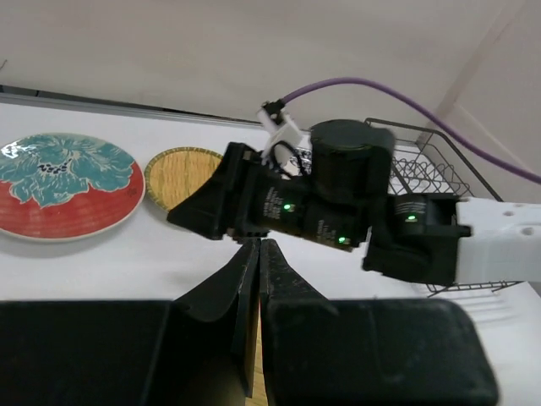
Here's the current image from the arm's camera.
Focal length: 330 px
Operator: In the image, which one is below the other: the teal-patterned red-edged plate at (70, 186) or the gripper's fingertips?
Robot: The gripper's fingertips.
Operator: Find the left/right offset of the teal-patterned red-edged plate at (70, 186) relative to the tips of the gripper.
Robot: Left 29.1 cm.
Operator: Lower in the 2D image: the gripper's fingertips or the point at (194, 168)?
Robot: The gripper's fingertips.
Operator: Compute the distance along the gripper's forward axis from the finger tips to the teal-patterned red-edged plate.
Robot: 24.7 cm.
